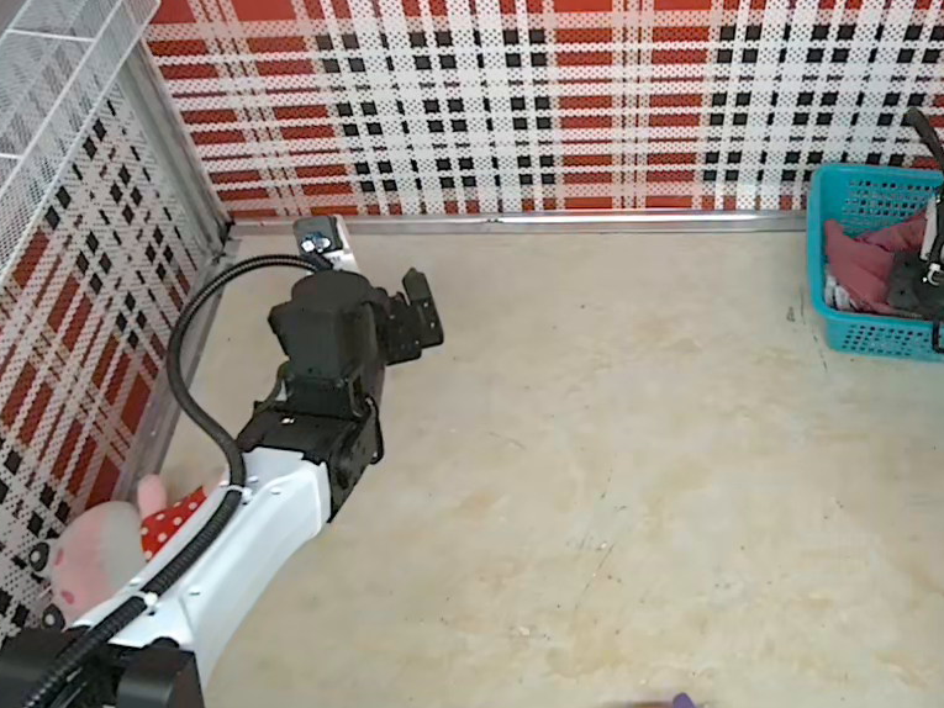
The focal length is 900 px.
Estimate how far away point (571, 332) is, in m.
1.127
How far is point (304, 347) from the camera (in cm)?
64.0
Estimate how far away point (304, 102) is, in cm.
113.5
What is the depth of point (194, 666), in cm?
43.4
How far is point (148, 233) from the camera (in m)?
1.116
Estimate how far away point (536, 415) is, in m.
1.042
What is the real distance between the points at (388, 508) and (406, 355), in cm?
25.2
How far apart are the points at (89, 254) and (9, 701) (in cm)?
68.9
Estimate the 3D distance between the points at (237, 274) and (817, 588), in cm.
62.2
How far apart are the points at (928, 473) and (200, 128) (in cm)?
98.0
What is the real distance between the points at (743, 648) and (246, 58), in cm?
86.6
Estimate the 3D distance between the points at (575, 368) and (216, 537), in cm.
60.7
